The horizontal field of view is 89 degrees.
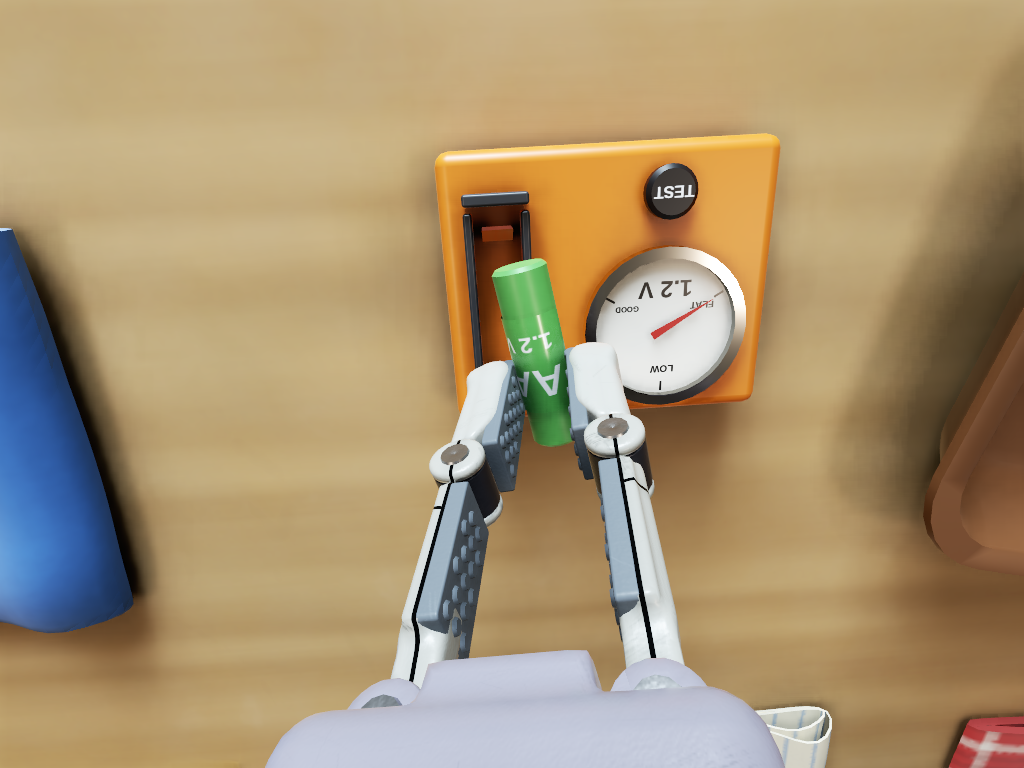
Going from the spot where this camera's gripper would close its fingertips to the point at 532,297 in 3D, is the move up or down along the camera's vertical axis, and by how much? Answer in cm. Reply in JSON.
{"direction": "up", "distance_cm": 2.8}

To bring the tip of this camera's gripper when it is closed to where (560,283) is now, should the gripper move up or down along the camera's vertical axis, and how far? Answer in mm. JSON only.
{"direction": "up", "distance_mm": 43}

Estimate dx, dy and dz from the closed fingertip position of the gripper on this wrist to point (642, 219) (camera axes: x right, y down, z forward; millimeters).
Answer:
(38, -65, 55)

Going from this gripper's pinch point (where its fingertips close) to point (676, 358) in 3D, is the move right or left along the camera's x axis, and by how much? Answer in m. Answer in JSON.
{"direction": "right", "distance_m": 0.055}

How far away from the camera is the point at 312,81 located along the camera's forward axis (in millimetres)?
186

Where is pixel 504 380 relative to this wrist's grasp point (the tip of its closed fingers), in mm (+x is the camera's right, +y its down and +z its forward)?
(-10, -8, 3)

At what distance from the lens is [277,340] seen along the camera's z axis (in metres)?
0.22

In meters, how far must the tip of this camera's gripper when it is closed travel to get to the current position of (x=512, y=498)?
0.13

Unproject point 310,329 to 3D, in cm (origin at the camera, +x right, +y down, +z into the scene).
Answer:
(-8.3, -2.3, 21.7)

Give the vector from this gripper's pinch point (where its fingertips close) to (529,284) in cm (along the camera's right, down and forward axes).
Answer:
(-0.4, -3.1, -0.2)

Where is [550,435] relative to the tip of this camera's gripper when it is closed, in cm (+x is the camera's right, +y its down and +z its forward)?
(0.2, 0.7, 1.2)

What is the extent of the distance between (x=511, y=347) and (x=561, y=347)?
1.3 cm

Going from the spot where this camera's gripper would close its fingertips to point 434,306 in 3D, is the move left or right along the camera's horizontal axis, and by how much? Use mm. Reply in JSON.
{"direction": "left", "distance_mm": 40}

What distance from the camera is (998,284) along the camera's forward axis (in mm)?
223

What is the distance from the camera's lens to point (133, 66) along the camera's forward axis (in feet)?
0.60

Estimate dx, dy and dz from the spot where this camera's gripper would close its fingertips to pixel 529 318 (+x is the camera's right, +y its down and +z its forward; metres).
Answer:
(-0.004, -0.023, 0.000)

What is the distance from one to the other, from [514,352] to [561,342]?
1.2 centimetres

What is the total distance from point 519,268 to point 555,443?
48 millimetres

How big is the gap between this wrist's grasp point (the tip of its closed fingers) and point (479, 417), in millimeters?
19

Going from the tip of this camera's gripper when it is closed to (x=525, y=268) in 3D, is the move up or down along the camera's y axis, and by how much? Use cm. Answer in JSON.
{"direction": "up", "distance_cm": 3.5}
